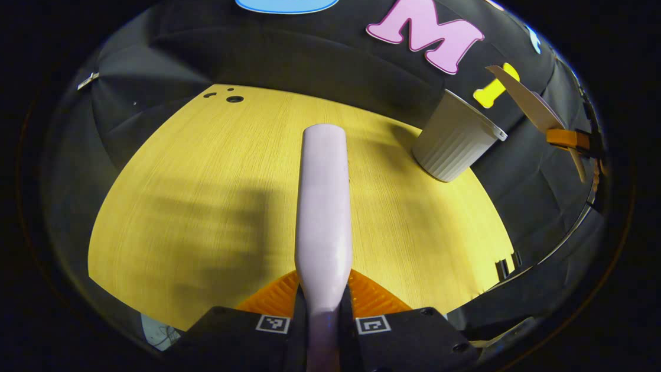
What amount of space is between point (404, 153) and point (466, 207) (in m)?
0.279

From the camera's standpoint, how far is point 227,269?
18.9 centimetres

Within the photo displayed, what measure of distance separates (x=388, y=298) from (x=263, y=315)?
6.9cm

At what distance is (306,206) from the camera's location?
0.113 m

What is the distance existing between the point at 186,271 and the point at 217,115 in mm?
411

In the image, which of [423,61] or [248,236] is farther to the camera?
[423,61]

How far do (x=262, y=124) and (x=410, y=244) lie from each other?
1.436 feet

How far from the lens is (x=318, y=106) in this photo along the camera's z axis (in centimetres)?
57.7

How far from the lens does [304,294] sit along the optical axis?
0.094 m

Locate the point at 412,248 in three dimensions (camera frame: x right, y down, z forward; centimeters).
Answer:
(14.9, 12.8, 30.6)

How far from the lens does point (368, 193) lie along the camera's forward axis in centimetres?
36.8

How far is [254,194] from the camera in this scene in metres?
0.279

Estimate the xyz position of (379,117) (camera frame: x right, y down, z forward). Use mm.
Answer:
(194, -304, 680)

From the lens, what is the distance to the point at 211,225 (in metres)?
0.219

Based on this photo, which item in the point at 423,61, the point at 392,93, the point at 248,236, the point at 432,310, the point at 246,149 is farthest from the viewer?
the point at 392,93

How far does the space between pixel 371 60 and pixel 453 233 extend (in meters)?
0.608

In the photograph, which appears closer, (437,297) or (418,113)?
(437,297)

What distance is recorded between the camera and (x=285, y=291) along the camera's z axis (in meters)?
0.097

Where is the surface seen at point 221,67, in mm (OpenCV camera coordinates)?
(-349, -437, 420)

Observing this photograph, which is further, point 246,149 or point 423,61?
point 423,61

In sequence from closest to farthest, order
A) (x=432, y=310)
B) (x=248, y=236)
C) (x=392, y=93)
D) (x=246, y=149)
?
(x=432, y=310) < (x=248, y=236) < (x=246, y=149) < (x=392, y=93)

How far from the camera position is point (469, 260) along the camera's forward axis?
32.4 cm

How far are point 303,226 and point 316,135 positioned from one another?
7.6 centimetres
